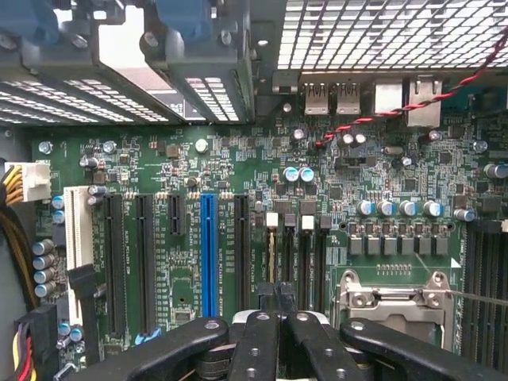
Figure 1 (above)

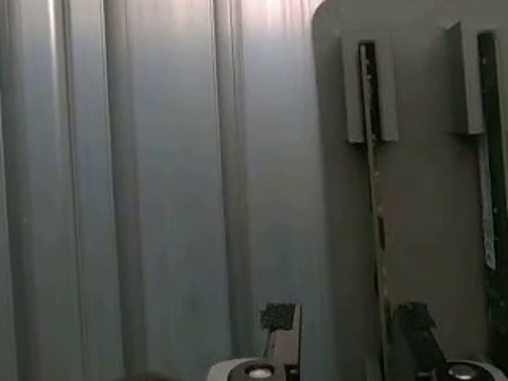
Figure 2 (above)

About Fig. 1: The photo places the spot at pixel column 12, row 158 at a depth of 19.4 centimetres.
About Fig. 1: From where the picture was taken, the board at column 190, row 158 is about 19.8 centimetres away.
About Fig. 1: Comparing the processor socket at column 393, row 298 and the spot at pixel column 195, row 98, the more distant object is the processor socket at column 393, row 298.
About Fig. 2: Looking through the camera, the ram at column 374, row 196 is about 18.6 centimetres away.
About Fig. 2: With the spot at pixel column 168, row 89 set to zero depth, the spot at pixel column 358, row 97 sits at -3.6 centimetres.
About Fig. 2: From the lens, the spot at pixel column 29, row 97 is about 23.1 centimetres away.
